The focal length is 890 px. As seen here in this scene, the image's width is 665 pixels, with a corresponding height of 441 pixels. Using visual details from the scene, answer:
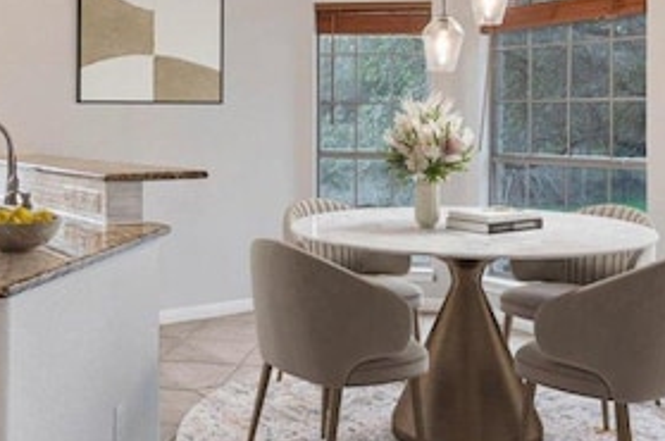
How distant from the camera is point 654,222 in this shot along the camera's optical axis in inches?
178

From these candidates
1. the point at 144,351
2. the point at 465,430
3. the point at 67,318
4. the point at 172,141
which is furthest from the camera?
the point at 172,141

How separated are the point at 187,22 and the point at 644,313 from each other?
319 cm

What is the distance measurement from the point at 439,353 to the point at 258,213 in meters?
2.27

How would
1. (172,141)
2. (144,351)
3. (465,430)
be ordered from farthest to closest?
(172,141), (465,430), (144,351)

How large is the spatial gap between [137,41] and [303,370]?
8.49ft

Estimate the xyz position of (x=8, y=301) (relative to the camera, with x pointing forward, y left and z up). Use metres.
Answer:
(1.94, 0.71, -0.17)

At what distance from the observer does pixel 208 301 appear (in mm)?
5250

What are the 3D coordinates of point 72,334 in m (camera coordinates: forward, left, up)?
(2.26, 0.66, -0.29)

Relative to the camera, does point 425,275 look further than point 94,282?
Yes

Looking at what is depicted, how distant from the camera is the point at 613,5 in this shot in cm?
462

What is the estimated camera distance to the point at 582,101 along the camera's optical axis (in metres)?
4.96

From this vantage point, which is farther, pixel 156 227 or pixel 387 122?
pixel 387 122

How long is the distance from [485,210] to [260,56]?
86.0 inches

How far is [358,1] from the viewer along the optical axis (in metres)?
5.40

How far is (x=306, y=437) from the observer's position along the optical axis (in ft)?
11.3

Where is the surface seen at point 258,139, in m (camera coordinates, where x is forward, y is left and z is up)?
(5.34, 0.45, 0.50)

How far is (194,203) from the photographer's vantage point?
513 cm

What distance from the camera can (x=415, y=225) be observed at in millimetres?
3476

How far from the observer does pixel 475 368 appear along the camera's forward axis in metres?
3.32

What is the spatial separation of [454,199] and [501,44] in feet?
3.26

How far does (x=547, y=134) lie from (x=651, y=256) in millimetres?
1478
